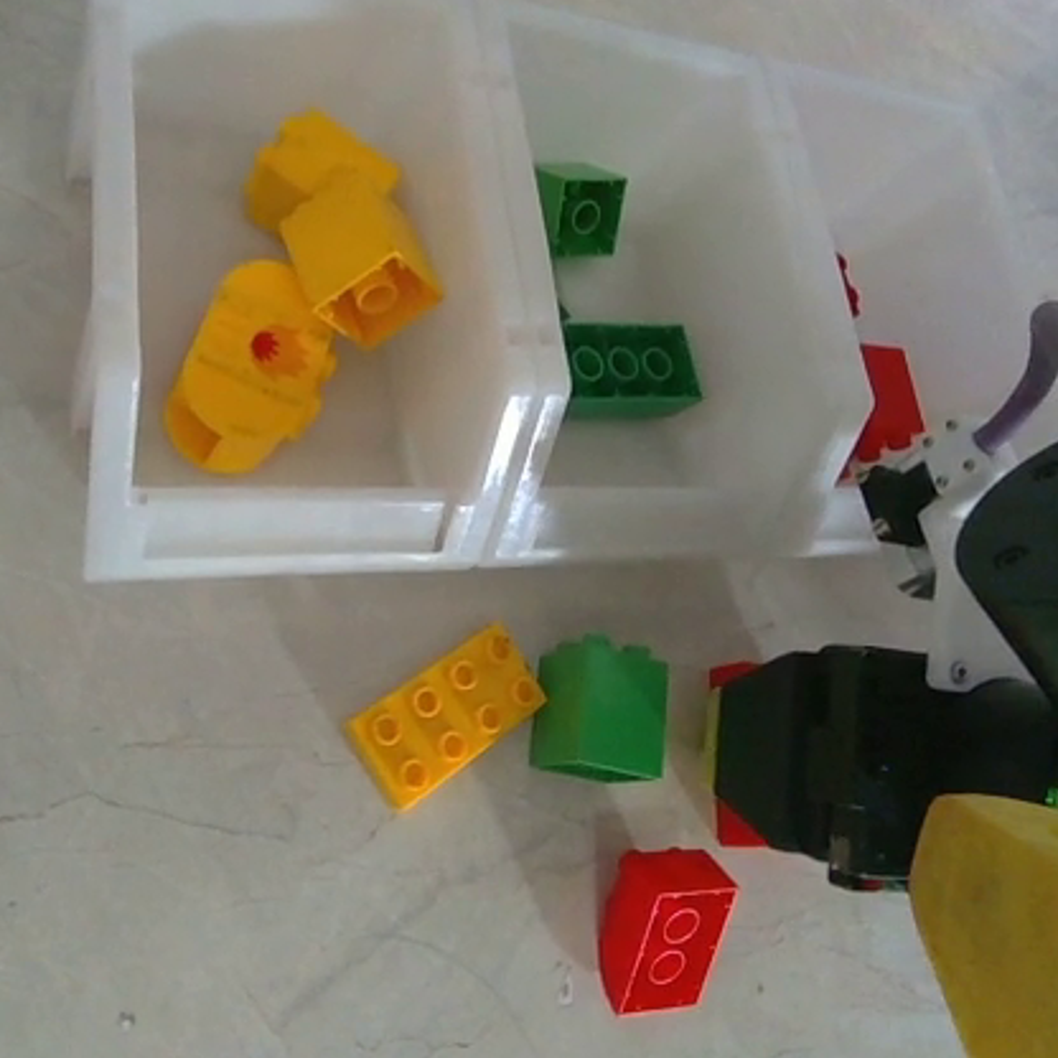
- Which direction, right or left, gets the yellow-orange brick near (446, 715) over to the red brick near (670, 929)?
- Right.
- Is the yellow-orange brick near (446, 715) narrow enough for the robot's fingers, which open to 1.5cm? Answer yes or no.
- No.
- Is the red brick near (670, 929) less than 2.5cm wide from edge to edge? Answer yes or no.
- No.
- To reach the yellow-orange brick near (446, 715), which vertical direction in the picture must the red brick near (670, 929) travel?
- Up.
